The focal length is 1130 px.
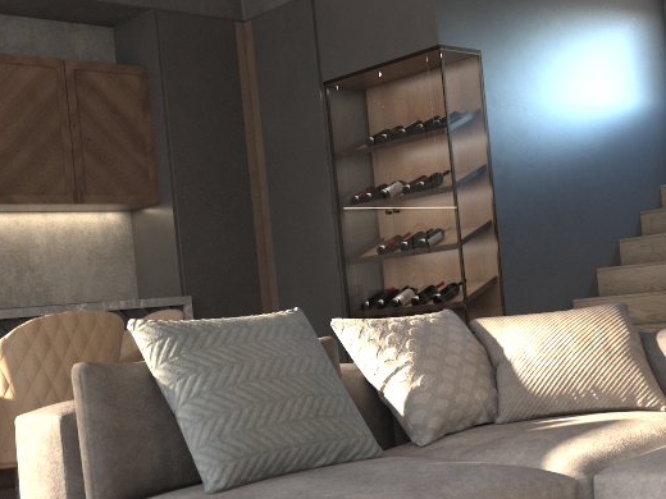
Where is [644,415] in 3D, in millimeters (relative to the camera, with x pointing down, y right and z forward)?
(468, 881, 3128)

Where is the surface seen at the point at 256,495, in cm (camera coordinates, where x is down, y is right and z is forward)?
(53, -16, 241)

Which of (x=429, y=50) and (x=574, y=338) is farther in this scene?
(x=429, y=50)

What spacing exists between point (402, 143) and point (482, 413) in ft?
11.5

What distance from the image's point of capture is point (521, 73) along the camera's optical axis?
22.3ft

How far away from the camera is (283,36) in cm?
731

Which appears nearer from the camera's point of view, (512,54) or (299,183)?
(512,54)

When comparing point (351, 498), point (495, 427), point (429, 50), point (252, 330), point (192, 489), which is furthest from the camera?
point (429, 50)

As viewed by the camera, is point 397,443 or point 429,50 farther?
point 429,50

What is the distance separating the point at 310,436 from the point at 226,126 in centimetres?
493

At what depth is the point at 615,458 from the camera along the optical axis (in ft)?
8.87

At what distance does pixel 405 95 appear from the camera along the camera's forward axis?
6556 millimetres

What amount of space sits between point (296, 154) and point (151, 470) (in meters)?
4.72

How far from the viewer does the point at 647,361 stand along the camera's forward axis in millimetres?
3410

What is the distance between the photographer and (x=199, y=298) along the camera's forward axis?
714 centimetres

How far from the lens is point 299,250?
7270 millimetres

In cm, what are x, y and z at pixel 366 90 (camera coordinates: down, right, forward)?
(-95, 21, 679)

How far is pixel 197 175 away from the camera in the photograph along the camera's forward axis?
723 centimetres

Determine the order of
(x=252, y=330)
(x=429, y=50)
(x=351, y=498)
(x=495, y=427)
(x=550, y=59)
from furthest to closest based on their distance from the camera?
(x=550, y=59), (x=429, y=50), (x=495, y=427), (x=252, y=330), (x=351, y=498)

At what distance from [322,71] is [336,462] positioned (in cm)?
463

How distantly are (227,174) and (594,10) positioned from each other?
2.62 meters

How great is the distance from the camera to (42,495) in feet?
8.96

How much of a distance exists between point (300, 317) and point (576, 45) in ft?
15.6
